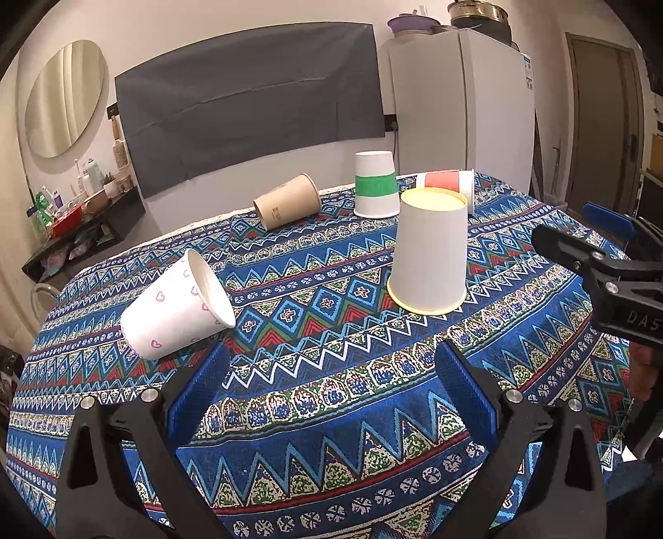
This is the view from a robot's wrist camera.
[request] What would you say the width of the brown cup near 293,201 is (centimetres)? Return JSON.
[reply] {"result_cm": 5.6}
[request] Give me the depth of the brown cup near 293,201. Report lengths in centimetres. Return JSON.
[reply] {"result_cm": 35.3}
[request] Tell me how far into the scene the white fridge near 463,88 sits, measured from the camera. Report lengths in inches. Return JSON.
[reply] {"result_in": 24.7}
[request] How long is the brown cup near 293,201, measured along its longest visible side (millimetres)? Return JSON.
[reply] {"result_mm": 92}
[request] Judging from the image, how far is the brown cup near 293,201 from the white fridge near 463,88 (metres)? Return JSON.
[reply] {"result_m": 0.795}
